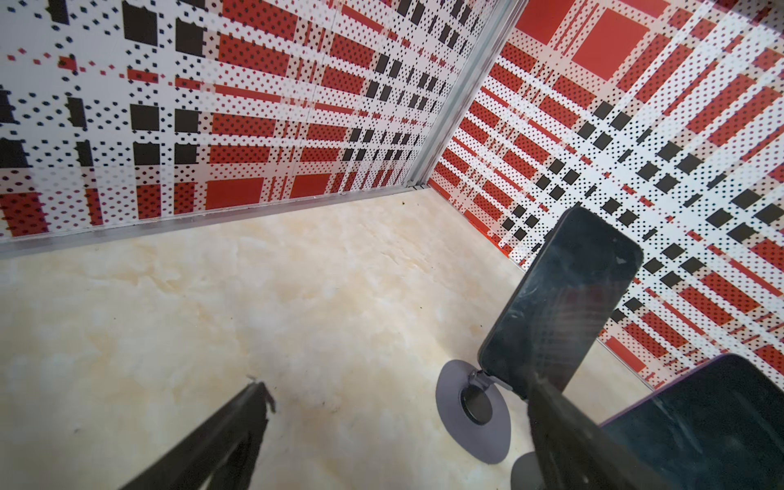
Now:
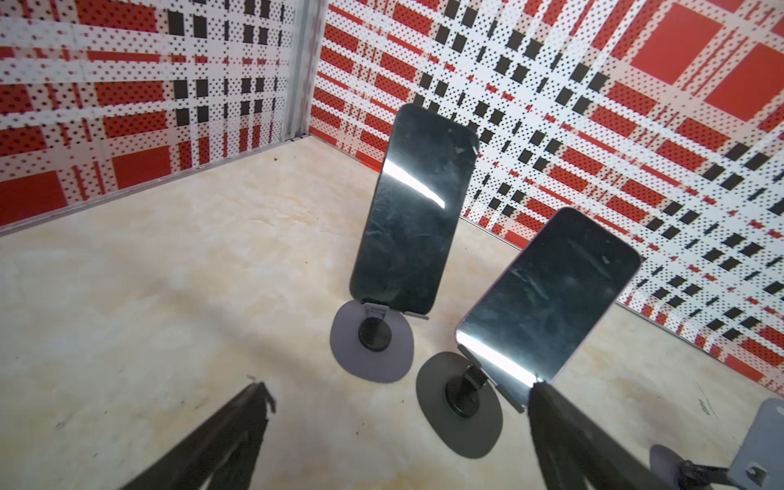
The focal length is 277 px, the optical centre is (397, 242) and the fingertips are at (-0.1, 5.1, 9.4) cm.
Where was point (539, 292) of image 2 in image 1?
[690, 440]
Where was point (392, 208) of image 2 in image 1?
[539, 296]
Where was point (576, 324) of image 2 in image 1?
out of view
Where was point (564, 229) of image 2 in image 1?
[732, 380]
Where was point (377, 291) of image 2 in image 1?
[504, 369]
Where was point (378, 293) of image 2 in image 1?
[504, 371]
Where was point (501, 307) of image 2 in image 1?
[637, 438]
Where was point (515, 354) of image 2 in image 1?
out of view
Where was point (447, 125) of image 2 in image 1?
[613, 234]
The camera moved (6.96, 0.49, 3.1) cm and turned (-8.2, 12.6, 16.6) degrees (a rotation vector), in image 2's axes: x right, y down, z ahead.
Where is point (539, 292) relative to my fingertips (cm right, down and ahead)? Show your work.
In image 1: (690, 440)
Lens distortion: small
Without the rotation = (690, 440) rotated by (8.2, -12.6, -16.6) degrees = (599, 297)
Disparity in x = 599 − 539 = 60 px
Pixels from centre = 599 − 397 = 202 px
Depth = (focal length × move right − pixels from centre × move ahead) ÷ disparity = (277 × 6.96 − 202 × 3.1) ÷ 60 = (1927.92 − 626.2) ÷ 60 = 1301.72 ÷ 60 = 21.7 cm
Right of the camera ≈ 11.1 cm
Down from the camera ≈ 3.6 cm
Offset = (right, down, depth) − fingertips = (11.1, 3.6, 21.7) − (-0.1, 5.1, 9.4) = (11.2, -1.5, 12.3) cm
Between the fingers? no
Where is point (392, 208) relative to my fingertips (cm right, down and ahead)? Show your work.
In image 1: (539, 296)
Lens distortion: small
Without the rotation = (539, 296) rotated by (8.2, -12.6, -16.6) degrees = (472, 223)
Disparity in x = 472 − 392 = 80 px
Pixels from centre = 472 − 397 = 75 px
Depth = (focal length × move right − pixels from centre × move ahead) ÷ disparity = (277 × 6.96 − 75 × 3.1) ÷ 80 = (1927.92 − 232.5) ÷ 80 = 1695.42 ÷ 80 = 21.2 cm
Right of the camera = (x − centre x) × depth ÷ focal length = (392 − 397) × 21.2 ÷ 277 = -0.4 cm
Down from the camera = (y − centre y) × depth ÷ focal length = (208 − 242) × 21.2 ÷ 277 = -2.6 cm
Offset = (right, down, depth) − fingertips = (-0.4, -2.6, 21.2) − (-0.1, 5.1, 9.4) = (-0.3, -7.7, 11.8) cm
Between the fingers? no
